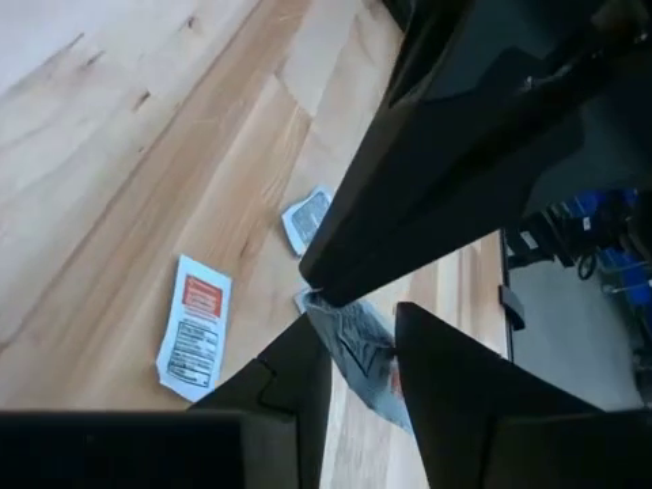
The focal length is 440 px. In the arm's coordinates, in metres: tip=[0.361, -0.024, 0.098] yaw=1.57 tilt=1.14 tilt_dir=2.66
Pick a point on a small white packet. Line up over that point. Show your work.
Small white packet: pixel (192, 347)
Spot straight below the gripper: (157, 404)
Gap right in the image ≈ 0.009 m
Gap up in the image ≈ 0.026 m
Image right, in the arm's axes = (cos(yaw), sin(yaw)) = (cos(1.57), sin(1.57)) = (0.001, 1.000)
Image up, in the arm's axes = (-sin(yaw), cos(yaw)) = (-1.000, 0.001)
Move = gap right × image right + gap up × image up = 0.009 × (0.001, 1.000) + 0.026 × (-1.000, 0.001) = (-0.026, 0.009) m
New position = tip + move = (0.361, -0.024) + (-0.026, 0.009) = (0.335, -0.015) m
Length of the move = √((-0.026)² + 0.009²) = 0.028 m
Lined up to begin with (within 0.02 m)? 0.028 ≥ 0.02, so no
